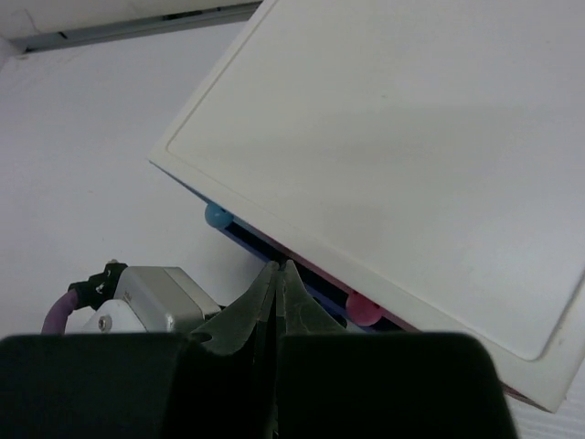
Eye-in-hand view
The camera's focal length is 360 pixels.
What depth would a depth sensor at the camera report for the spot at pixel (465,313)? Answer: Close to 133 millimeters.
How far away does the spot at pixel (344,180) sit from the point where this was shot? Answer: Roughly 170 millimeters.
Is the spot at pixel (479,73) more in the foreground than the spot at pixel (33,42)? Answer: yes
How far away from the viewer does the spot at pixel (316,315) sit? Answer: Its depth is about 89 millimeters.
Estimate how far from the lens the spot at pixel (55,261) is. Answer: Roughly 450 millimeters.
